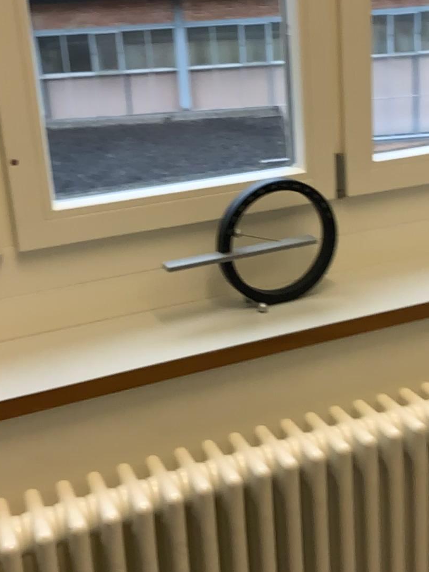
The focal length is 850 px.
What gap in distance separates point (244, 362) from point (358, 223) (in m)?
0.43

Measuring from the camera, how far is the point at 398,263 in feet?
5.54

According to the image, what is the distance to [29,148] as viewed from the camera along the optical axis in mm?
1368

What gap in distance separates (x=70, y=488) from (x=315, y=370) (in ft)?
1.50

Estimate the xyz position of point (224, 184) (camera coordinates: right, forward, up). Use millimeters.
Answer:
(17, 1510, 183)

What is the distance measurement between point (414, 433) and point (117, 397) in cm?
48

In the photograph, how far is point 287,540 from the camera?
4.53ft

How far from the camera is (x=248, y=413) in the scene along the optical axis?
1.45 metres

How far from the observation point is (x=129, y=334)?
1473mm

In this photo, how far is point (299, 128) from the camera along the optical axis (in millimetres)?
1542

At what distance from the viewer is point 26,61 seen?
4.36ft

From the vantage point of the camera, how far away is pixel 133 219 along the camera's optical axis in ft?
4.85

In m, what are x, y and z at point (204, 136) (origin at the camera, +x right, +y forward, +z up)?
(-0.05, 4.10, 0.73)

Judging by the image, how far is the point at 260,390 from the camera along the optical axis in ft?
4.73

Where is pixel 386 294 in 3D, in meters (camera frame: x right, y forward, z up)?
(0.31, 1.51, -0.02)

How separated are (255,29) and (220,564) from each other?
8.72 feet
